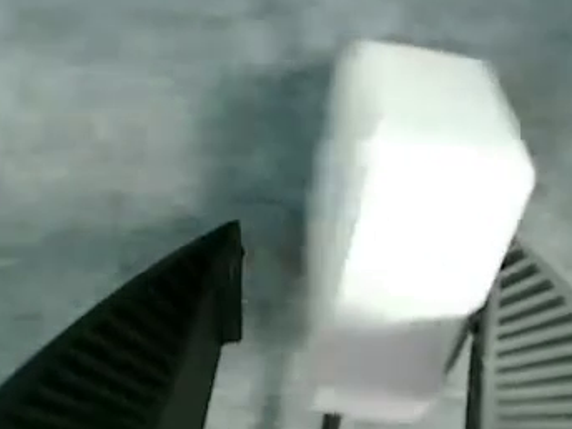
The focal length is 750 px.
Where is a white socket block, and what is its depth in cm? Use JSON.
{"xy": [423, 177], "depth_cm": 8.6}
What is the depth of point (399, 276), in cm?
9.4
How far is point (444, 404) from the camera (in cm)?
14.4
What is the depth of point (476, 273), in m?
0.094
